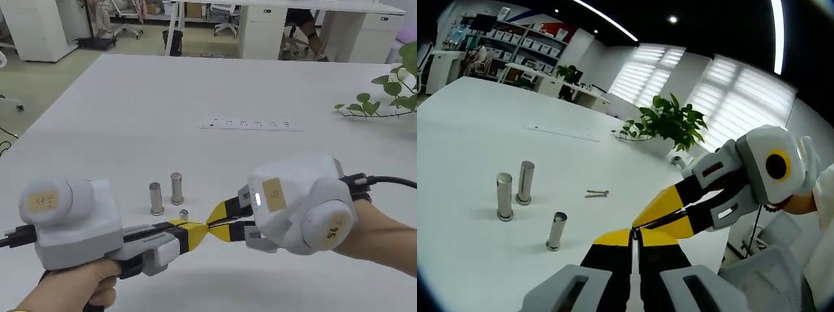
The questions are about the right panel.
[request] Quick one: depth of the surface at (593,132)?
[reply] It's about 670 mm away.
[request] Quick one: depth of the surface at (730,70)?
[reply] That's 2041 mm.
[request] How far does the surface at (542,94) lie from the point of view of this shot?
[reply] It's about 858 mm away.
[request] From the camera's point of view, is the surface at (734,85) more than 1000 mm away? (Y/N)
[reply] Y
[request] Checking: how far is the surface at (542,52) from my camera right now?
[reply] The camera is 3635 mm from the surface at (542,52).
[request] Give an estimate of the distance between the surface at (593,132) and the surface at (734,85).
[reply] About 2638 mm apart.
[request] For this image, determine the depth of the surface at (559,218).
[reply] 139 mm from the camera.
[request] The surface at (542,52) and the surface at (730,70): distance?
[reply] Estimated: 5119 mm.
